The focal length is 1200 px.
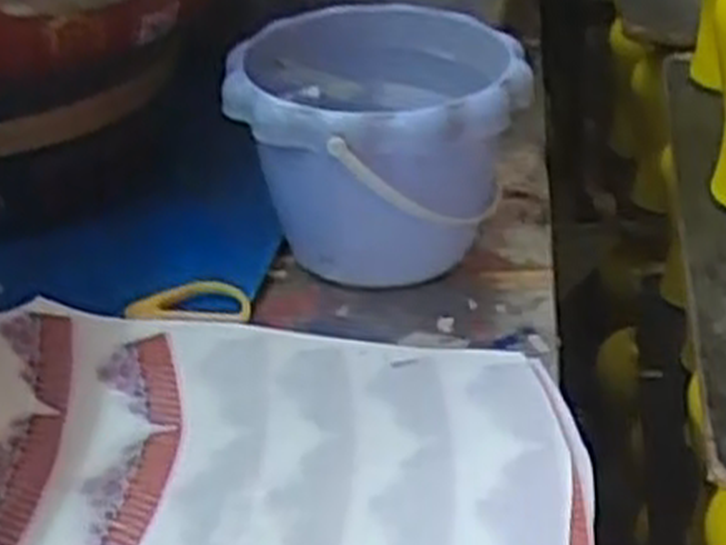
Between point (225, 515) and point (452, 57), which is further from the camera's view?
point (452, 57)

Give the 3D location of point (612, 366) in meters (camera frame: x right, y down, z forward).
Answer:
(0.269, 0.101, 1.278)

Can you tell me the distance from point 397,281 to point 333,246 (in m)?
0.04

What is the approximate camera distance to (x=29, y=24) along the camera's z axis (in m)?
0.55

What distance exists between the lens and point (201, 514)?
1.629 ft

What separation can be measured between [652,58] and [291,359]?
2.786 feet

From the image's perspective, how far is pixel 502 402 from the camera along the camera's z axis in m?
0.56

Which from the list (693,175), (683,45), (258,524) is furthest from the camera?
(683,45)

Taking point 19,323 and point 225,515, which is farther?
point 19,323

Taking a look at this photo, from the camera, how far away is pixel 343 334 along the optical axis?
60.2cm

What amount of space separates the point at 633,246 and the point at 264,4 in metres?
0.62

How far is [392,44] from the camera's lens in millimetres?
681

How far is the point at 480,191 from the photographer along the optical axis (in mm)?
628

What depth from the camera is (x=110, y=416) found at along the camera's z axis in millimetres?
549

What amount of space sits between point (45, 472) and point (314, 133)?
0.632 ft

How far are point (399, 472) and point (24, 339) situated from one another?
18.9 cm

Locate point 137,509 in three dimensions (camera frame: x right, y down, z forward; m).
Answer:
(-0.094, 0.099, 0.500)

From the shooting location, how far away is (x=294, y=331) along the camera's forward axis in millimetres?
596

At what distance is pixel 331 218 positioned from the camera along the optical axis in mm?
616

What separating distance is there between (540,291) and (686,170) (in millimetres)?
468

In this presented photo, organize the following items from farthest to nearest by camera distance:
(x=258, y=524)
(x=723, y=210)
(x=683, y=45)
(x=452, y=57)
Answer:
(x=683, y=45)
(x=723, y=210)
(x=452, y=57)
(x=258, y=524)

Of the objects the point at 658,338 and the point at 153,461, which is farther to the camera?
the point at 658,338

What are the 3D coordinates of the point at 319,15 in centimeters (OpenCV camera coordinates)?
(-2.4, -14.5, 68.4)
